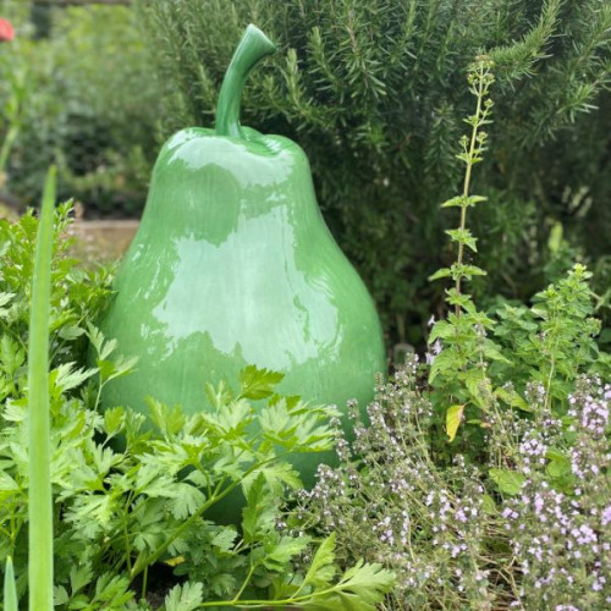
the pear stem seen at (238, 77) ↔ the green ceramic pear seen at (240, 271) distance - 0.7 ft
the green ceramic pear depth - 4.4 ft
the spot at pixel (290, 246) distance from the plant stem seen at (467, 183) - 0.6 ft
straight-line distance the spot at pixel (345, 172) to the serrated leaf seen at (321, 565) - 2.1 ft
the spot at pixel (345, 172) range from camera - 5.6 ft
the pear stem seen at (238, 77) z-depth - 4.6 ft
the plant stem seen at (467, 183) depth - 4.4 ft
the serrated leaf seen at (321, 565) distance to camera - 3.9 ft
